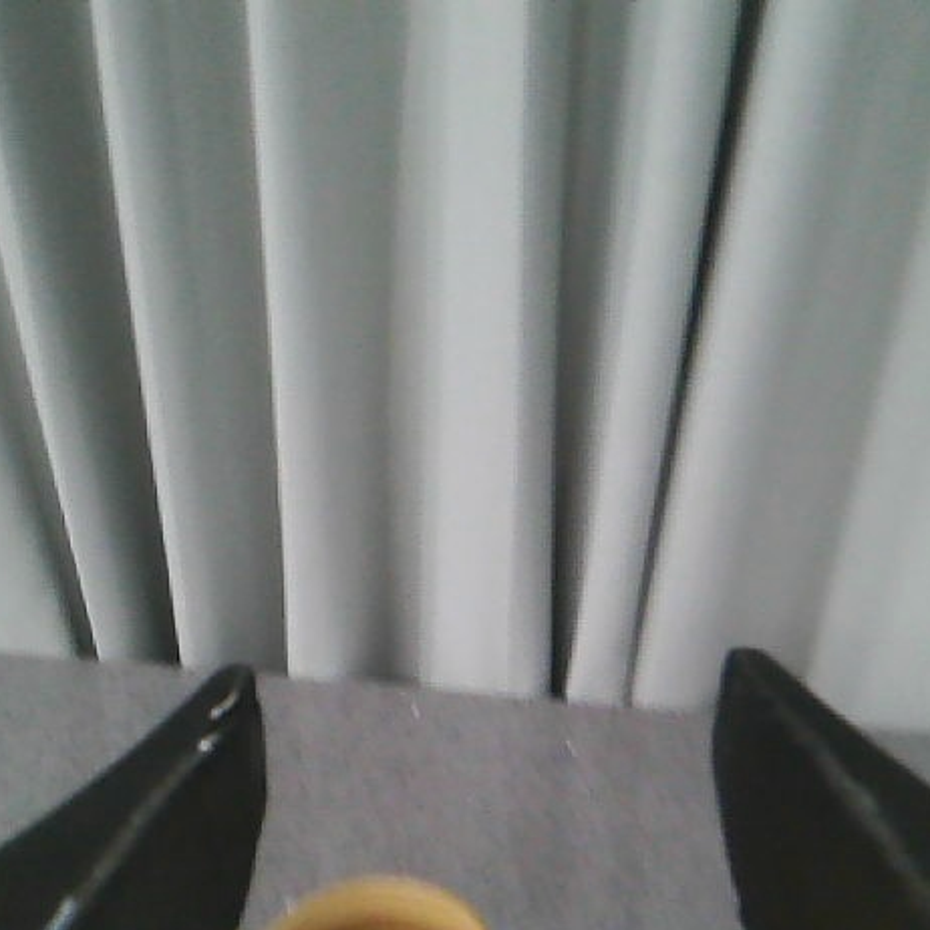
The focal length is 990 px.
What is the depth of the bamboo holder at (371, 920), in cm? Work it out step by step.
True span ≈ 7.2 cm
Edges: (276, 920), (482, 920)
Span in the image = 482 - 276 = 206 px
Distance = focal length × true span / span in the image = 990 × 7.2 / 206 = 34.6 cm
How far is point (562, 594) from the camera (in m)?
0.67
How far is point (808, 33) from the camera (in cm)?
46.2
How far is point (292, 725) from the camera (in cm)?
64.8
